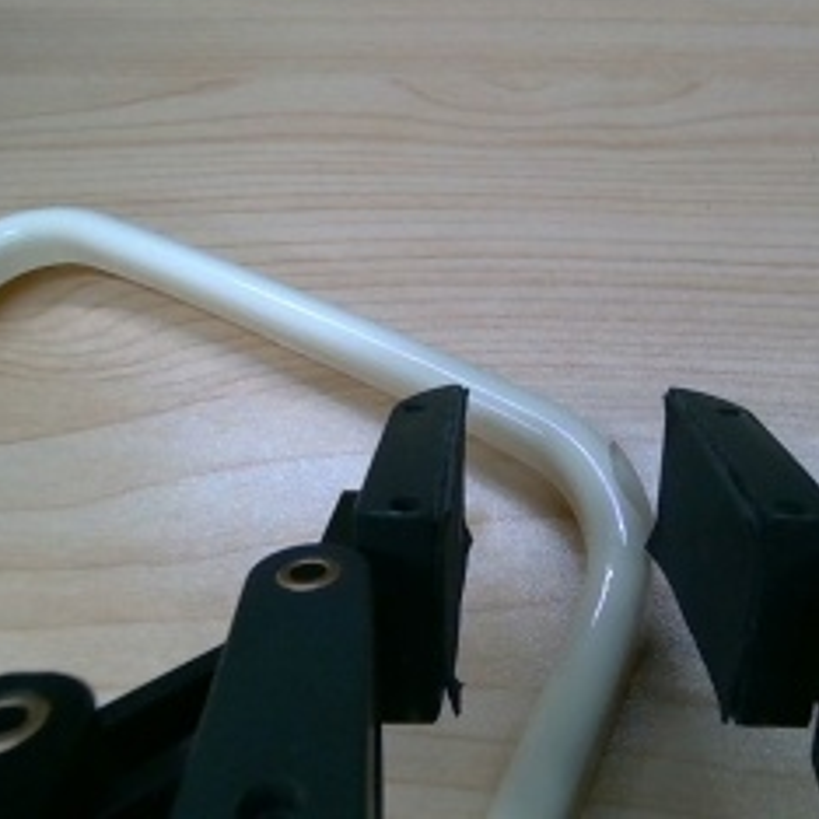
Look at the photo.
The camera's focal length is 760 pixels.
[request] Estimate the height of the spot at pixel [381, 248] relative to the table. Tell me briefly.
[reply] It's 0.0 centimetres up.
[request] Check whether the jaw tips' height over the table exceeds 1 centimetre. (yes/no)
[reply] Yes.
